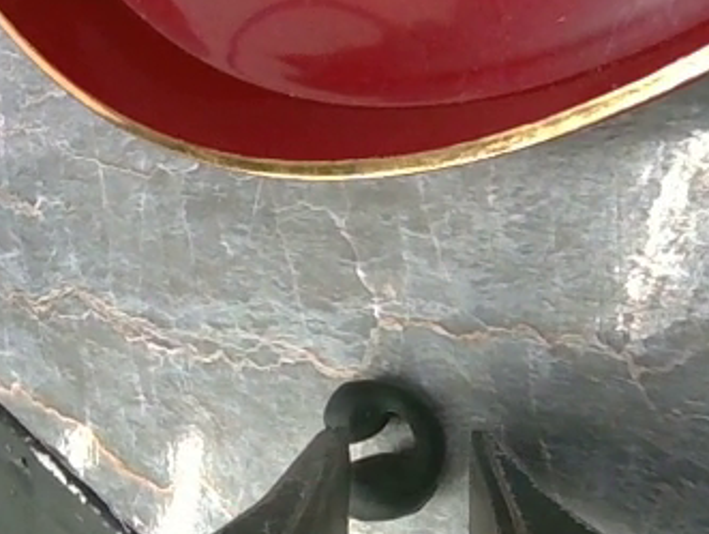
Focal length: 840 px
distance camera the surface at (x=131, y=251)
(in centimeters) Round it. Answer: 22 cm.
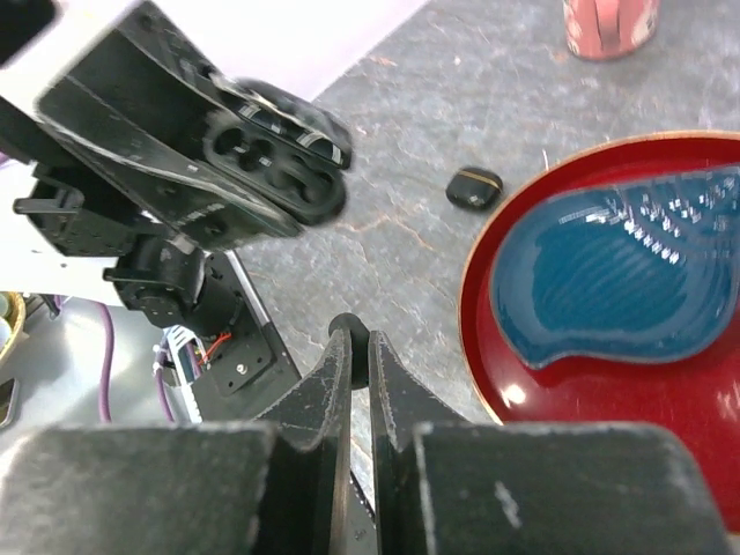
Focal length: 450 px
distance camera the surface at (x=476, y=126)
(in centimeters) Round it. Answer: 51 cm.
